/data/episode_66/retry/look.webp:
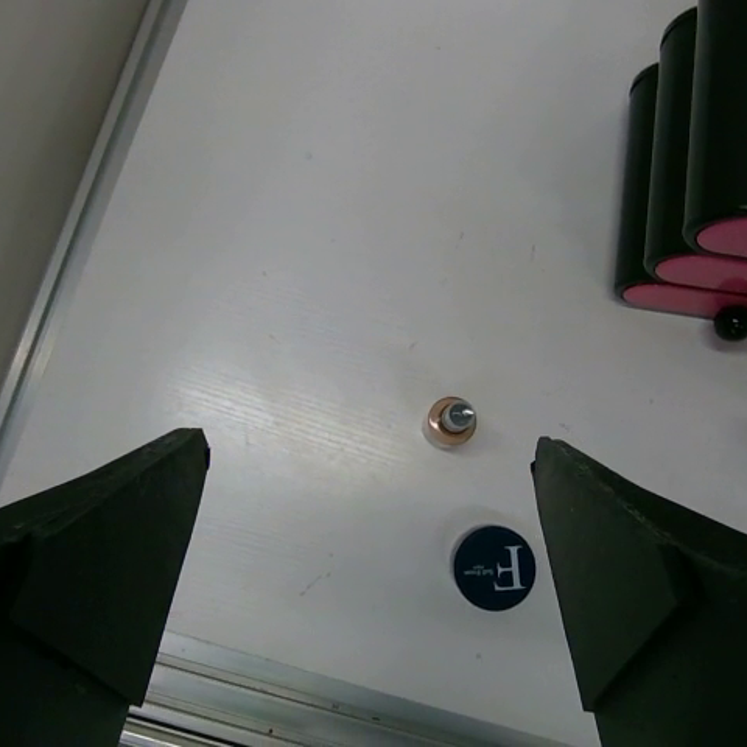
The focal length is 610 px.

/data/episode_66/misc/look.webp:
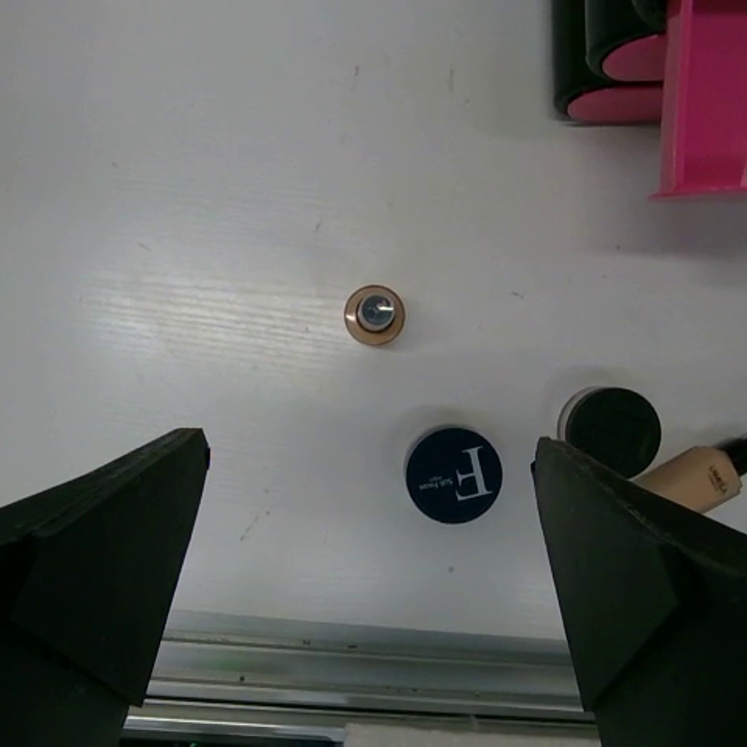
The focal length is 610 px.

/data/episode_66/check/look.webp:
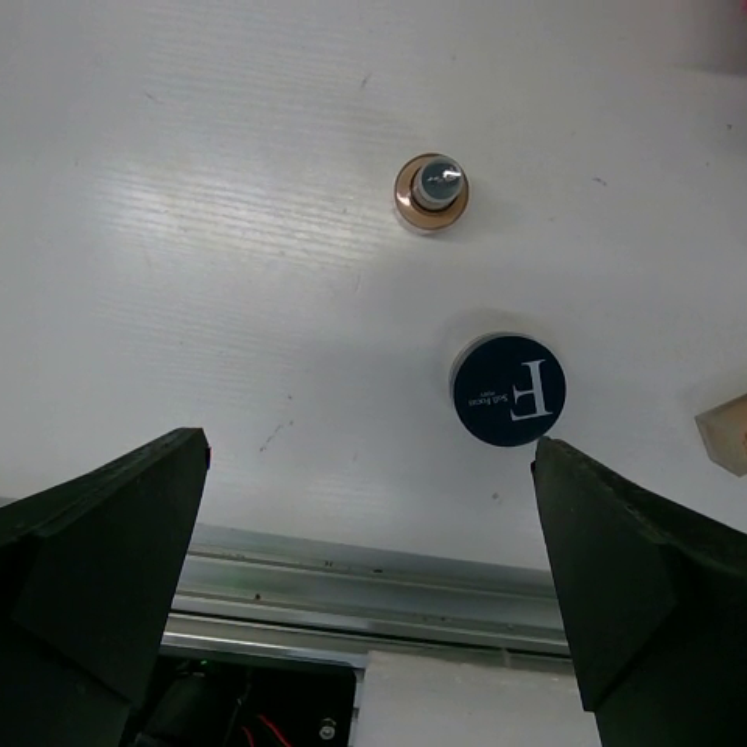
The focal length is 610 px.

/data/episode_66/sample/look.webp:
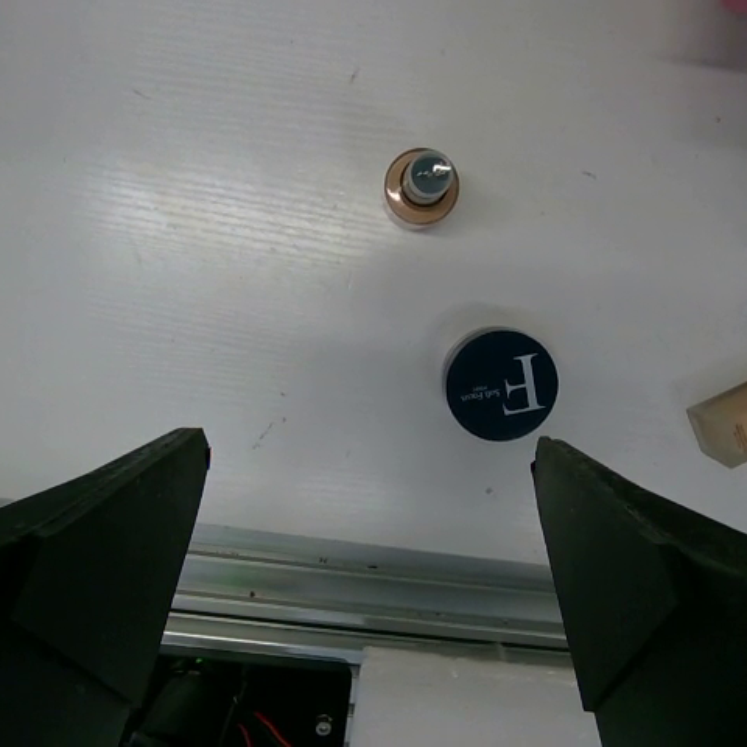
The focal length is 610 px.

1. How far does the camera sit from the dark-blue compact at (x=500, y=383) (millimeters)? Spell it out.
three hundred thirty-nine millimetres
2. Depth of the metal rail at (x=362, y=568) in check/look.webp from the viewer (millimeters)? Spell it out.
three hundred eighty-eight millimetres
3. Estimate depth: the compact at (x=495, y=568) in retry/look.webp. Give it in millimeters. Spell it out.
four hundred sixty-two millimetres
